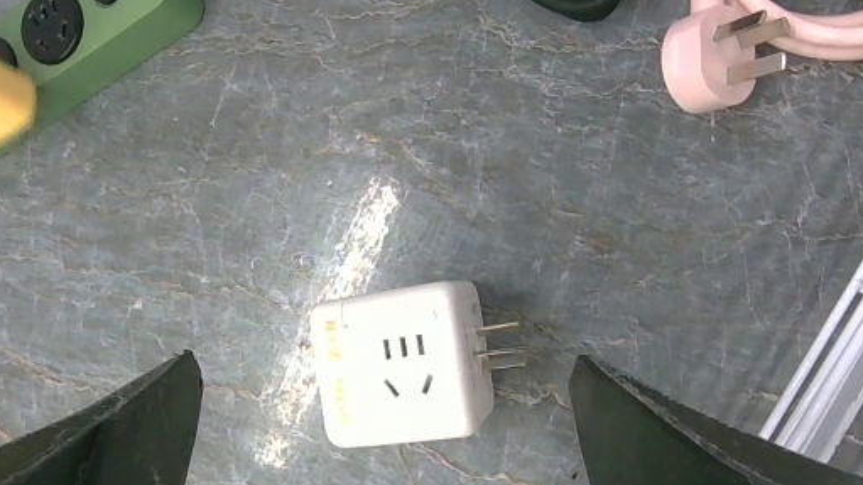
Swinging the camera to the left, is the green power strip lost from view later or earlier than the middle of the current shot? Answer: later
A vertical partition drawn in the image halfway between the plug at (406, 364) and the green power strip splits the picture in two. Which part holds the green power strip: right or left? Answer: left
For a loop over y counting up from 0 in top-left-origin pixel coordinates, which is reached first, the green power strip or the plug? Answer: the green power strip
